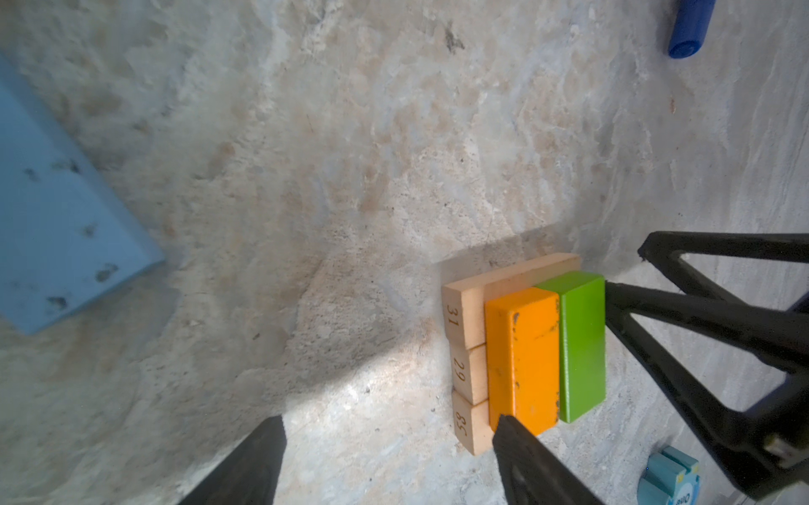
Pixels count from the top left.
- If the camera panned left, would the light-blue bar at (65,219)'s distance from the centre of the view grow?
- no
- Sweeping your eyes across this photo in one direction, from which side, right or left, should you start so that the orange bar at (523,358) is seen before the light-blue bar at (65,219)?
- right
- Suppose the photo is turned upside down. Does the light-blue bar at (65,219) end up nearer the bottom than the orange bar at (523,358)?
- yes
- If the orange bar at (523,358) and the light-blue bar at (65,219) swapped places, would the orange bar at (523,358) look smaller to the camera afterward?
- no
